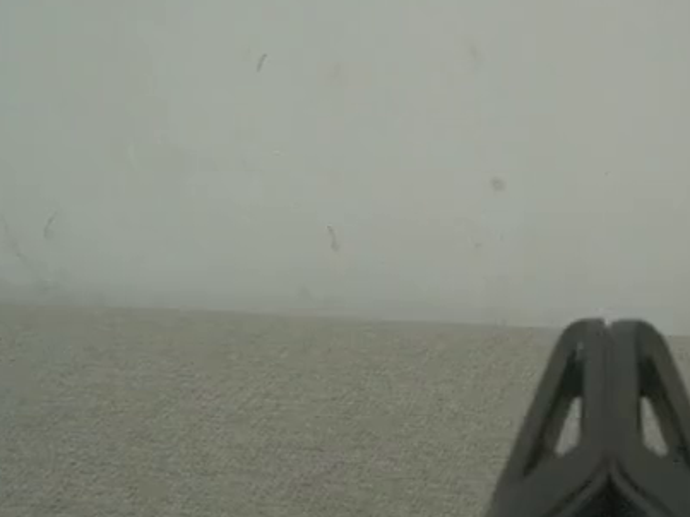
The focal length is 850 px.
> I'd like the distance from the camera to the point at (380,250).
~24.3 in
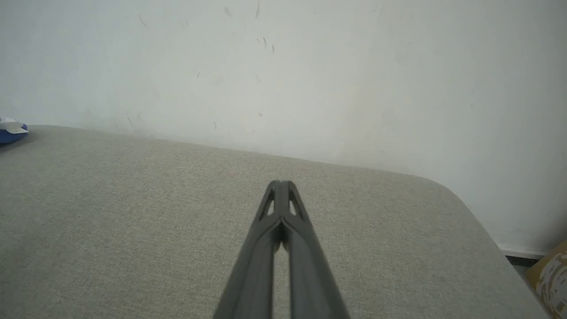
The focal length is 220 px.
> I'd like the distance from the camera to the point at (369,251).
~10.9 in
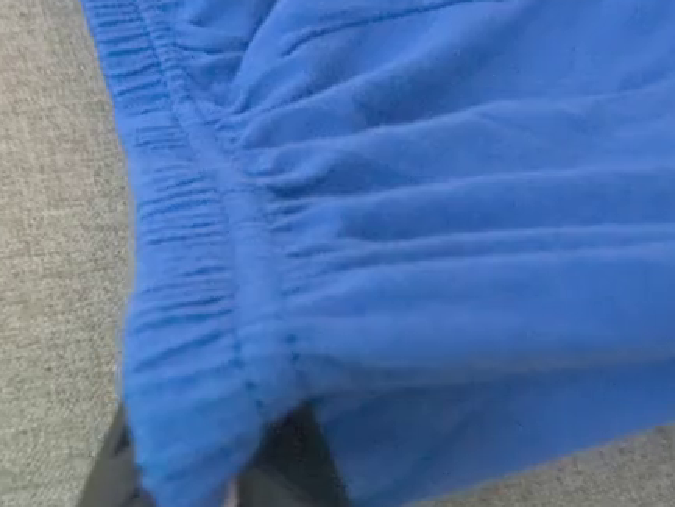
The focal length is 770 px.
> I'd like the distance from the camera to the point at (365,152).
~6.1 in
